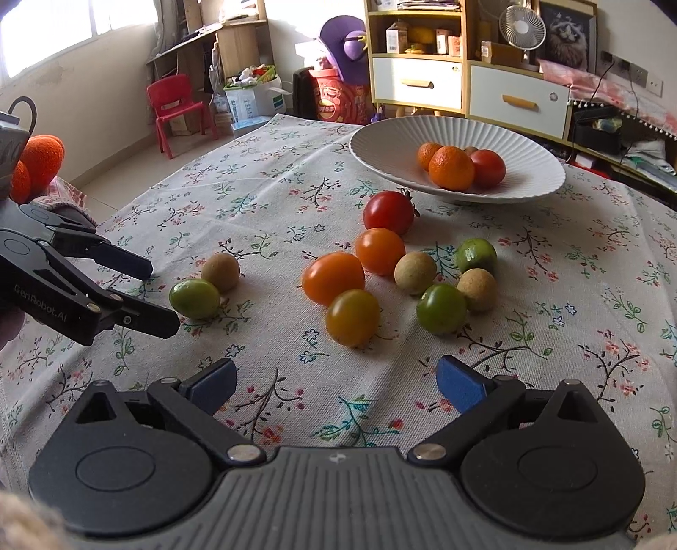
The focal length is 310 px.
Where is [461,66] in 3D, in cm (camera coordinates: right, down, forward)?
(43.2, -75.9, 81.8)

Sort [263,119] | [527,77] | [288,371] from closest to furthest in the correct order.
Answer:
[288,371] < [527,77] < [263,119]

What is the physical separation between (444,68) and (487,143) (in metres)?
0.860

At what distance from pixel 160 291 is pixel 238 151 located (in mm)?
282

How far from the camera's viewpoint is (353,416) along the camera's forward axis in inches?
5.39

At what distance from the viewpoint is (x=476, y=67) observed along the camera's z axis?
2.590 ft

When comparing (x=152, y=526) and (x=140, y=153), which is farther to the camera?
(x=140, y=153)

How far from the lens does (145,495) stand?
1.41 inches

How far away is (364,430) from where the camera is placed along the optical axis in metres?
0.131

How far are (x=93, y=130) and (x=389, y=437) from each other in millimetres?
2524

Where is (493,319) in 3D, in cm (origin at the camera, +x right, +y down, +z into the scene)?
(8.9, 1.8, 16.2)

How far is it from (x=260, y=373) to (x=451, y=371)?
0.320 feet

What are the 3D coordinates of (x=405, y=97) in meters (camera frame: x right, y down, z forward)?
(0.268, -0.730, 1.034)

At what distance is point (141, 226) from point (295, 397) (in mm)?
279

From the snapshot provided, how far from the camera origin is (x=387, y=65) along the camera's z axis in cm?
96.5

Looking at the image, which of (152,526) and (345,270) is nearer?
(152,526)

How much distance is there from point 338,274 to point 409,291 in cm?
4.3

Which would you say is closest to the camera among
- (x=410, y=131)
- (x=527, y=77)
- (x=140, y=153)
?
(x=410, y=131)

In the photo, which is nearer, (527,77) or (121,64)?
(527,77)

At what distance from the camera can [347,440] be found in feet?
0.420

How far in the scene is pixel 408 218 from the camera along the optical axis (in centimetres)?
21.8

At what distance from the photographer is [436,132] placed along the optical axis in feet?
1.046

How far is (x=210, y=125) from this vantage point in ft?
5.401
